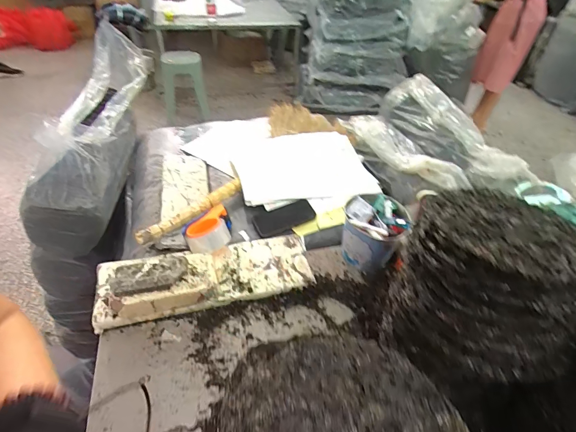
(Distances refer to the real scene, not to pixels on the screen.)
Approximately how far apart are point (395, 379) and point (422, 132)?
1.143 metres

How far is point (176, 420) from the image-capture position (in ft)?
1.884

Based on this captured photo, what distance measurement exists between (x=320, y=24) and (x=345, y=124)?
1.506 m

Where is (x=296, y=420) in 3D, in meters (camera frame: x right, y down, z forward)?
(0.007, 0.185, 0.304)

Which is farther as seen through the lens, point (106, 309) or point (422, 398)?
point (106, 309)

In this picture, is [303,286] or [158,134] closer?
[303,286]

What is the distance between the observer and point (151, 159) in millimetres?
1123

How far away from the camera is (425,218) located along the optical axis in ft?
1.414

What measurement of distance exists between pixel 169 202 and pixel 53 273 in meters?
0.412

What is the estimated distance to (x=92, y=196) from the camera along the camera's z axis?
0.878m

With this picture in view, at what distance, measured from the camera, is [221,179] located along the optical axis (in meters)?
1.046

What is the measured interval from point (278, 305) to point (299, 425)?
450mm

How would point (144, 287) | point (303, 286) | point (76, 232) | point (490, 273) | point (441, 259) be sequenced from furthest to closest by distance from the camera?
point (76, 232)
point (303, 286)
point (144, 287)
point (441, 259)
point (490, 273)

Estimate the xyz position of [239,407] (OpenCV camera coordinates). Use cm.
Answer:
(-4.7, 18.3, 32.1)

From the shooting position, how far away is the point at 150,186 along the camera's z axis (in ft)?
3.379

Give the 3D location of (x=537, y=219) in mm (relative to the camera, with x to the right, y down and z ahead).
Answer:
(319, 5, 435)

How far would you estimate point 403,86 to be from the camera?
143.7 cm

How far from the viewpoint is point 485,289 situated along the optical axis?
1.171 ft

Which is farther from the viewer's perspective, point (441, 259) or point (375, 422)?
point (441, 259)

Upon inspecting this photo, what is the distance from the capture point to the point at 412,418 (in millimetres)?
303

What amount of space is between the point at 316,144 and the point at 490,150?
537 mm

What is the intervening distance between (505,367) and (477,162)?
77.1 centimetres

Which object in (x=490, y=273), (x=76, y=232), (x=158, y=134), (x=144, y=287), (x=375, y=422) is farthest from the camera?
(x=158, y=134)
